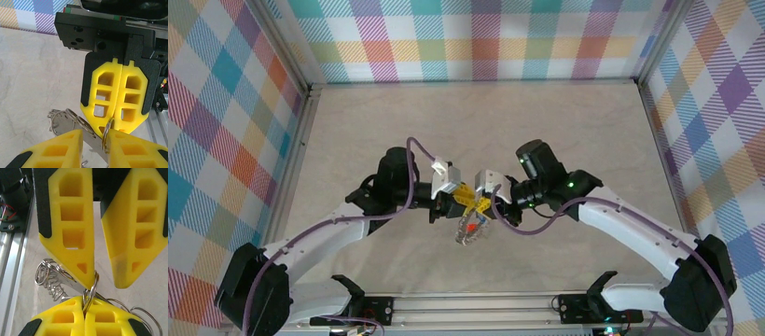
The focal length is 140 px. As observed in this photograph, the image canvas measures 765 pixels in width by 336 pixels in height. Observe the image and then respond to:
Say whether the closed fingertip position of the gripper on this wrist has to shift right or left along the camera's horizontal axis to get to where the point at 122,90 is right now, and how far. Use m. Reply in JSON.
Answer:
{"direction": "right", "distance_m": 0.019}

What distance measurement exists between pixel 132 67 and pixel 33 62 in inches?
17.52

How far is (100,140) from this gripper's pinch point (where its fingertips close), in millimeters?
10

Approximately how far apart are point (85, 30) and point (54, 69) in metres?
0.39

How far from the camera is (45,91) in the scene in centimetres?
39.0

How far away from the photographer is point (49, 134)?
302 millimetres

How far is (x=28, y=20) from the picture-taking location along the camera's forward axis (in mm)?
673

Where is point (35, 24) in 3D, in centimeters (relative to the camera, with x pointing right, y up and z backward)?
(-23.3, 28.9, -68.2)

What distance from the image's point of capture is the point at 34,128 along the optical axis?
12.22 inches

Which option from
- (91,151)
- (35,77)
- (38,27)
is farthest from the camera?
(38,27)

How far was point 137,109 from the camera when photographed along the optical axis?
95mm

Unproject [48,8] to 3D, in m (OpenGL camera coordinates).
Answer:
(-0.159, 0.339, -0.626)

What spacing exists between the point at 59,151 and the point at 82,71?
0.41m

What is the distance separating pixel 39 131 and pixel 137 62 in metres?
0.28

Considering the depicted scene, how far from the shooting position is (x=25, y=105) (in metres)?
0.35

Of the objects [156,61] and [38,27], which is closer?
[156,61]

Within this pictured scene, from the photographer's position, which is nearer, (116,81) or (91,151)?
(116,81)

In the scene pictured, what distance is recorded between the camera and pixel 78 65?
1.629ft

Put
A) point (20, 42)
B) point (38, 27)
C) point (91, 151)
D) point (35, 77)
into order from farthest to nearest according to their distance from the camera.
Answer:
1. point (38, 27)
2. point (20, 42)
3. point (35, 77)
4. point (91, 151)

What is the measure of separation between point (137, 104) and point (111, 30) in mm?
54

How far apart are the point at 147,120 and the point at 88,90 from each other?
0.32 m

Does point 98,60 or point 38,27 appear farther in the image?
point 38,27

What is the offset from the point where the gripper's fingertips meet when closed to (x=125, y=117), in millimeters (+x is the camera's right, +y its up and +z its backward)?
(25, 10, -11)

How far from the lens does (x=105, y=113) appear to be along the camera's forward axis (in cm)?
9.9

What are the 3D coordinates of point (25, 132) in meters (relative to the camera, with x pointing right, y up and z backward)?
(-0.126, -0.104, -0.302)

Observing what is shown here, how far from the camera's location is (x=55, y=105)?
1.182 feet

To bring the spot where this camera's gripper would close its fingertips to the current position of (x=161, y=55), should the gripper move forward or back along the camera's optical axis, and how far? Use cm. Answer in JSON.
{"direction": "forward", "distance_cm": 3.0}
